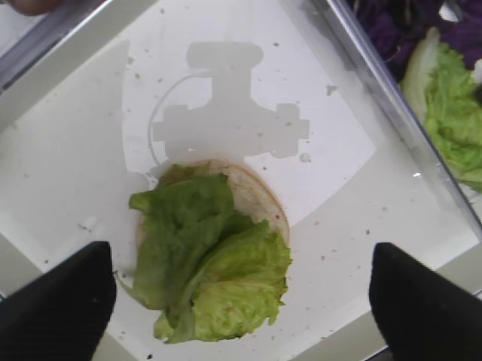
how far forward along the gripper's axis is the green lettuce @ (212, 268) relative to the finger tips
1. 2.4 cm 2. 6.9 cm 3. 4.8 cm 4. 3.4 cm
2. 6.9 cm
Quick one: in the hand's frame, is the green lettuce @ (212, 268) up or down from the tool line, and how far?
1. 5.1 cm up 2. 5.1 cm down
2. 5.1 cm down
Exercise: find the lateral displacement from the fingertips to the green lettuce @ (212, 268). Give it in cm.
1.6 cm to the left
